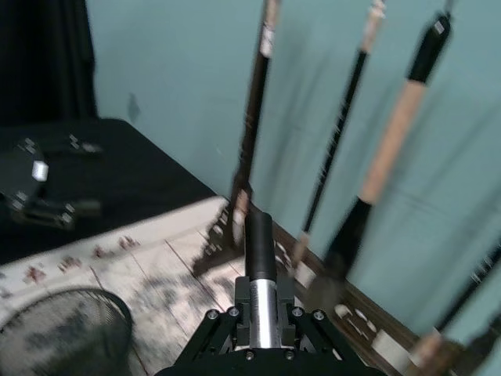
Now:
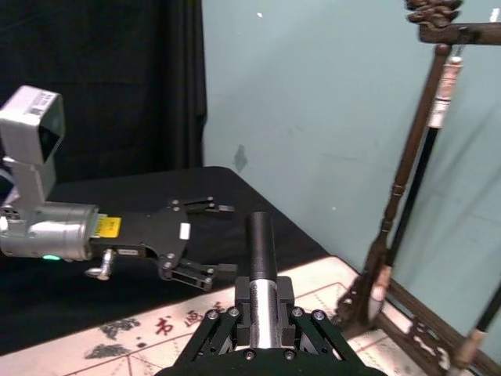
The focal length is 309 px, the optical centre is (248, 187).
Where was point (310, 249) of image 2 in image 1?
[197, 190]
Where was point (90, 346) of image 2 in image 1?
out of view
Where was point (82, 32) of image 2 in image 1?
out of view
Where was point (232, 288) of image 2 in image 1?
[113, 232]
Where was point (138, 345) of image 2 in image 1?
[3, 297]
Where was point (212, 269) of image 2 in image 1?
[70, 206]
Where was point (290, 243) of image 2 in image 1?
[180, 187]
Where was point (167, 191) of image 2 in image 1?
[47, 143]
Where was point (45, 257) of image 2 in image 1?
out of view
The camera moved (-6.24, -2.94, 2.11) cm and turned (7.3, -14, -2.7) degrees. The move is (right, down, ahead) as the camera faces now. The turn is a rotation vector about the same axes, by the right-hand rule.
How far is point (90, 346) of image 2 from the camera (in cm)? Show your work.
Same point in image 1: out of view, so can't triangulate
Depth ≈ 34.5 cm
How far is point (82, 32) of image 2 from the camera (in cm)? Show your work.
Same point in image 1: out of view, so can't triangulate
Depth ≈ 73.3 cm
